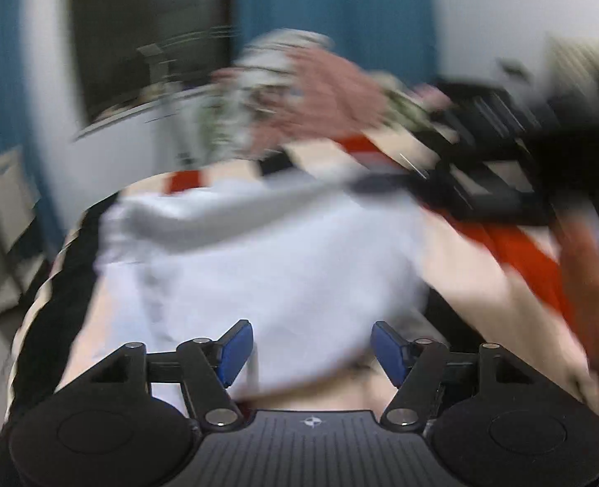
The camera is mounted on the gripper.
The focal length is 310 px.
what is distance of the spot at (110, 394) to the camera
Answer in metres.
About 0.061 metres.
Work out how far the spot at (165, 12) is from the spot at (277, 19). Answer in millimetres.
About 628 millimetres.
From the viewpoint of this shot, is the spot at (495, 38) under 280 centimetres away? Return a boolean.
True
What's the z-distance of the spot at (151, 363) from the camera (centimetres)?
About 8.6 centimetres.
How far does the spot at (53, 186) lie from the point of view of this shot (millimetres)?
About 1289 millimetres.
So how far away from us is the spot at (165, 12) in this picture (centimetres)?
About 119.5 centimetres.
